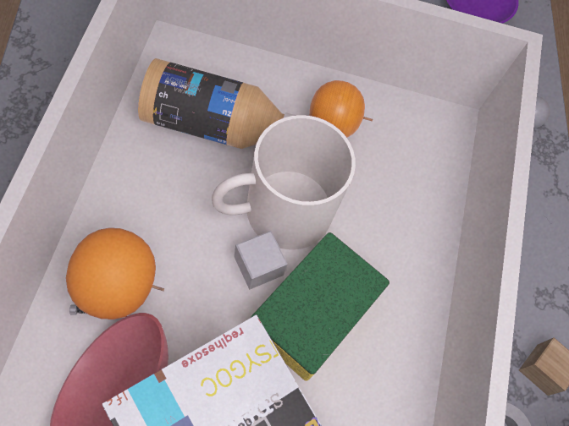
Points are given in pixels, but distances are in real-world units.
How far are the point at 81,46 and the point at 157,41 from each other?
6.46 inches

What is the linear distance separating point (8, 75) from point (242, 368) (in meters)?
0.415

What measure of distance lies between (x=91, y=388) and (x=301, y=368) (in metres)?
0.179

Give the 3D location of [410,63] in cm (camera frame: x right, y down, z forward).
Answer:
(13.2, -15.7, 66.6)

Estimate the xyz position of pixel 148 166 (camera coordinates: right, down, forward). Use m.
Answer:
(-0.136, -0.047, 0.630)

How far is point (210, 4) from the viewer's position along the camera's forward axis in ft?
2.167

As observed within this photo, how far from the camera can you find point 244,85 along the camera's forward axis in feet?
2.004

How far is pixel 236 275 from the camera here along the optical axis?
23.43 inches

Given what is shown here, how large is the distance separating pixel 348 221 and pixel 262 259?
0.111m

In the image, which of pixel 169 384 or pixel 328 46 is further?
pixel 328 46

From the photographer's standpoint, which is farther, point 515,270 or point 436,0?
point 436,0

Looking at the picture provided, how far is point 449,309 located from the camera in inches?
23.87

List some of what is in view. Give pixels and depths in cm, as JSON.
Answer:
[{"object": "mug", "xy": [295, 173], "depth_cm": 64.2}, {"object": "bottle", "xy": [205, 105], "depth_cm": 59.7}, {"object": "block", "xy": [260, 259], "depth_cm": 56.6}, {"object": "sponge", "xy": [319, 304], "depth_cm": 55.1}]

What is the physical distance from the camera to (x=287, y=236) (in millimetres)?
581

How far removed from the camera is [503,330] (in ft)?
1.576

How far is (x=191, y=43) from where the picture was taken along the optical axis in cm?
69.7

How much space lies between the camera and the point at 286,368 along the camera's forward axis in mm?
467
